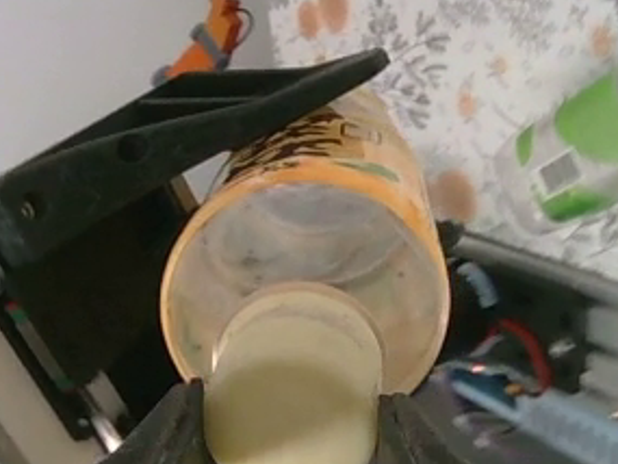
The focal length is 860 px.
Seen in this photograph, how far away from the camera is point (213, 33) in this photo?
31.53 inches

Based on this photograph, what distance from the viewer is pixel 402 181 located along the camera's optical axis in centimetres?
19.4

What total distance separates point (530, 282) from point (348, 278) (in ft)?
1.280

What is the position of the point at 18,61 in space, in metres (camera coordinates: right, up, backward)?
(-0.240, 0.139, -0.712)

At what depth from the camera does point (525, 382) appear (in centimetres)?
56.4

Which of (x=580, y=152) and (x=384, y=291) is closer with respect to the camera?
(x=384, y=291)

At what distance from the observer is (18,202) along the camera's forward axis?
8.55 inches

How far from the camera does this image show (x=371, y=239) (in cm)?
17.8

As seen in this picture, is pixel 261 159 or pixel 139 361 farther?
pixel 139 361

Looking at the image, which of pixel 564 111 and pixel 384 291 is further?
pixel 564 111

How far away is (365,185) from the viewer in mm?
175

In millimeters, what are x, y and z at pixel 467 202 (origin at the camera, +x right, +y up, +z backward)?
(108, 19, -586)

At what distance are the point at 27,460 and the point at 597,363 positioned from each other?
0.394 m

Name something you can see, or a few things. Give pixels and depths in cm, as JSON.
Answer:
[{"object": "cap", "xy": [289, 406], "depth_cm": 13.8}]

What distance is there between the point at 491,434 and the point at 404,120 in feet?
0.783

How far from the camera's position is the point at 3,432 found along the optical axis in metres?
0.211

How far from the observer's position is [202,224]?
0.178 metres

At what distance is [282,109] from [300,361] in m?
0.123
